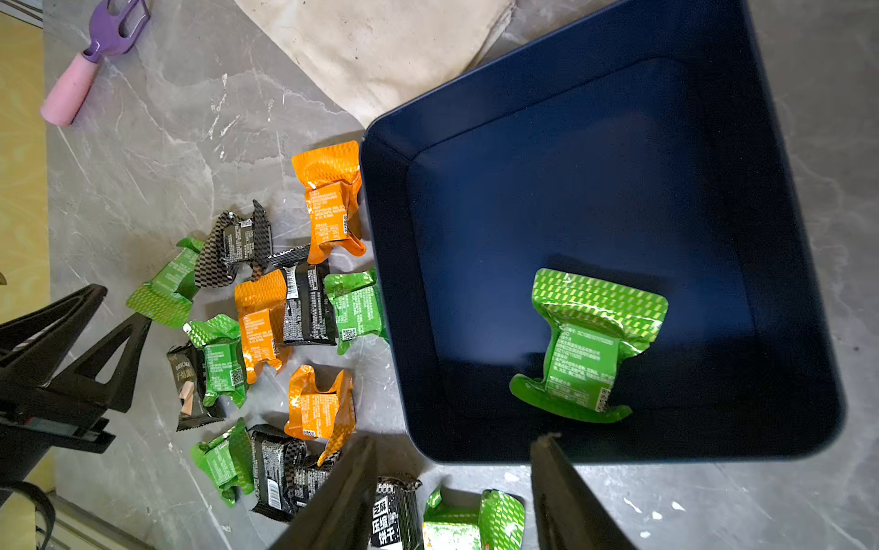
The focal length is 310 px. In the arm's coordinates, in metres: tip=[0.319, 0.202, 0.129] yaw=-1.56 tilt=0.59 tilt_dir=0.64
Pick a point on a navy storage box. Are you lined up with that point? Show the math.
Navy storage box: pixel (596, 157)
Going straight down, the gripper lands at: (513, 357)
Error right in the image ≈ 0.051 m
Error up in the image ≈ 0.119 m
Image right, in the arm's axes = (cos(yaw), sin(yaw)) = (cos(-1.56), sin(-1.56)) = (0.011, -1.000)
Image up, in the arm's axes = (-sin(yaw), cos(yaw)) = (1.000, 0.011)
Move = error right × image right + error up × image up = 0.051 × (0.011, -1.000) + 0.119 × (1.000, 0.011) = (0.120, -0.050) m
Goal = tip + move = (0.319, 0.202) + (0.120, -0.050) = (0.439, 0.152) m
Distance to move = √(0.120² + (-0.050)²) = 0.130 m
Lined up (within 0.02 m)? 0.130 ≥ 0.02, so no
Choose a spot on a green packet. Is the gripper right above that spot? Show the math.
Green packet: pixel (605, 317)
Going straight down, the gripper lands at: (513, 357)
Error right in the image ≈ 0.055 m
Error up in the image ≈ 0.029 m
Image right, in the arm's axes = (cos(yaw), sin(yaw)) = (cos(-1.56), sin(-1.56)) = (0.011, -1.000)
Image up, in the arm's axes = (-sin(yaw), cos(yaw)) = (1.000, 0.011)
Move = error right × image right + error up × image up = 0.055 × (0.011, -1.000) + 0.029 × (1.000, 0.011) = (0.030, -0.055) m
Goal = tip + move = (0.319, 0.202) + (0.030, -0.055) = (0.349, 0.147) m
Distance to move = √(0.030² + (-0.055)²) = 0.063 m
Lined up (within 0.02 m)? 0.063 ≥ 0.02, so no
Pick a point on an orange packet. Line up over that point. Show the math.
Orange packet: pixel (328, 167)
Going straight down, the gripper lands at: (513, 357)
Error right in the image ≈ -0.145 m
Error up in the image ≈ 0.132 m
Image right, in the arm's axes = (cos(yaw), sin(yaw)) = (cos(-1.56), sin(-1.56)) = (0.011, -1.000)
Image up, in the arm's axes = (-sin(yaw), cos(yaw)) = (1.000, 0.011)
Move = error right × image right + error up × image up = -0.145 × (0.011, -1.000) + 0.132 × (1.000, 0.011) = (0.130, 0.146) m
Goal = tip + move = (0.319, 0.202) + (0.130, 0.146) = (0.449, 0.348) m
Distance to move = √(0.130² + 0.146²) = 0.195 m
Already lined up (within 0.02 m)? 0.195 ≥ 0.02, so no
